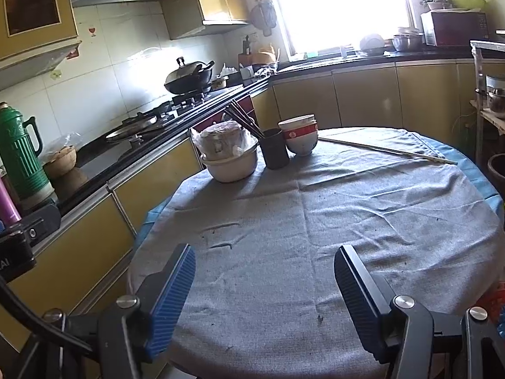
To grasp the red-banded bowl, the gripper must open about 10.0 cm.
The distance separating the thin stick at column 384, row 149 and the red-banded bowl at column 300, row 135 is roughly 25.5 cm.
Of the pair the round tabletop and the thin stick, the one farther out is the thin stick.
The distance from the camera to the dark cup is 80.7 cm.
